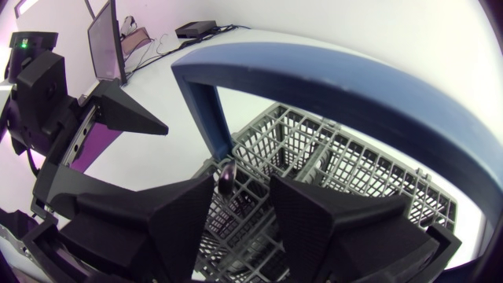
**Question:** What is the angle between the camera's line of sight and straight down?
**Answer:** 38 degrees

